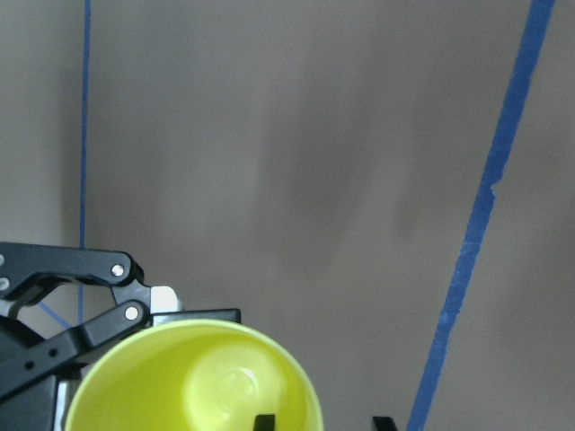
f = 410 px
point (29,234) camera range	0.548 m.
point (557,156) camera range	0.204 m.
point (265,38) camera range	0.292 m.
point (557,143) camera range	0.203 m.
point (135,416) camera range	0.156 m.
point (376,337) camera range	0.275 m.
